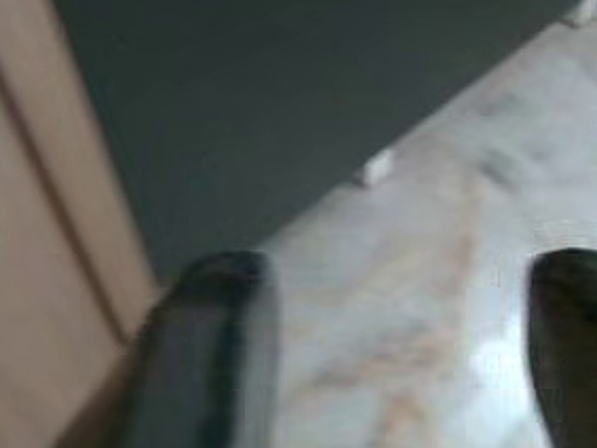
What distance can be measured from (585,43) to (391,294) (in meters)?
0.493

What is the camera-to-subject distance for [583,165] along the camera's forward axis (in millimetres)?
1033

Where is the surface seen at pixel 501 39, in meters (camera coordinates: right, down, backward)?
(0.189, -0.172, -0.789)

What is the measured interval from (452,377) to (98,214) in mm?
701

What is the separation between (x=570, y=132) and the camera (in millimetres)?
1067

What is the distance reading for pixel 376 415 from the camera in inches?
33.75

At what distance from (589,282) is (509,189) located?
96.2 centimetres

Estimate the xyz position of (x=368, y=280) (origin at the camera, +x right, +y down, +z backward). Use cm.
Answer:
(7.8, 6.2, -94.9)

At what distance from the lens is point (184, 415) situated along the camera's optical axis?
6.7cm

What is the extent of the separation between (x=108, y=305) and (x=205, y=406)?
199mm

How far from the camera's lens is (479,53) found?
780mm

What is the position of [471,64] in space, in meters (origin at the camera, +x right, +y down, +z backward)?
(0.160, -0.147, -0.781)

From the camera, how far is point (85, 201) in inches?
8.76

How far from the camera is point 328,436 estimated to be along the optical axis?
0.847m

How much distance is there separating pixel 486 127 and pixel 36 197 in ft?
3.031

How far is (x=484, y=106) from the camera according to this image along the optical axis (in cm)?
109.6

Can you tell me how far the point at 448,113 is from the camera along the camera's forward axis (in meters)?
1.092
